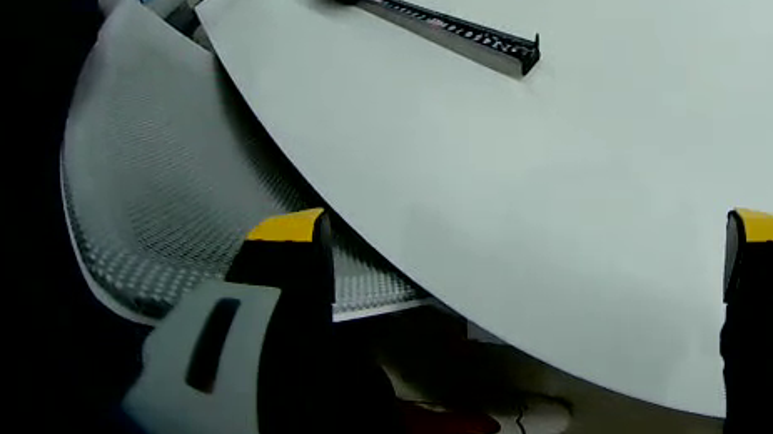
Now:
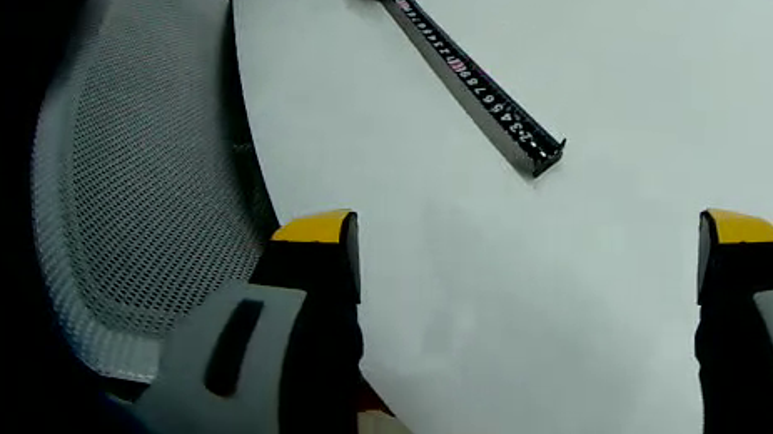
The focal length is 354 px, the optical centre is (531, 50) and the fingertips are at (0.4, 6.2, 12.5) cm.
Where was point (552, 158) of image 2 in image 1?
[533, 56]
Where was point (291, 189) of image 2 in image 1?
[313, 154]
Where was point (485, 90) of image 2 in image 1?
[463, 30]
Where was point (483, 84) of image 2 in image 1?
[460, 26]
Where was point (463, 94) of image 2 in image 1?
[447, 40]
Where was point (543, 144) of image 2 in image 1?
[522, 48]
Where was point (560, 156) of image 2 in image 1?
[539, 53]
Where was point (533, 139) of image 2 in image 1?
[512, 47]
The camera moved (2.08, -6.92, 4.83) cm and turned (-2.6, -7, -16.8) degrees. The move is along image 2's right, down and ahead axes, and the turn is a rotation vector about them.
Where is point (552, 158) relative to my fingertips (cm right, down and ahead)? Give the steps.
In image 1: (533, 56)
Lens distortion: small
With the camera's turn undone = (533, 56) rotated by (2.6, 7, 16.8) degrees = (576, 47)
Disparity in y = 47 − 158 = -111 px
Pixels from centre = 47 − 50 = -3 px
Depth = (focal length × move down − pixels from centre × move ahead) / disparity = (354 × (-6.92) − (-3) × 4.83) / (-111) = (-2449.68 − (-14.49)) / (-111) = -2435.19 / (-111) = 21.9 cm
Right of the camera ≈ 1.4 cm
Down from the camera ≈ 6.9 cm
Offset = (right, down, depth) − fingertips = (1.4, 6.9, 21.9) − (0.4, 6.2, 12.5) = (1.0, 0.7, 9.4) cm
If I closed now, would that point be between the fingertips? no
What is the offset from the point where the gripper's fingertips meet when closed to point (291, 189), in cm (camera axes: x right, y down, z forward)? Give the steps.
In image 1: (313, 154)
Lens distortion: too large to triangulate
Depth ≈ 18.8 cm
Right of the camera ≈ -16.4 cm
Down from the camera ≈ 9.5 cm
Offset = (right, down, depth) − fingertips = (-16.4, 9.5, 18.8) − (0.4, 6.2, 12.5) = (-16.8, 3.3, 6.3) cm
If I closed now, would that point be between the fingertips? no
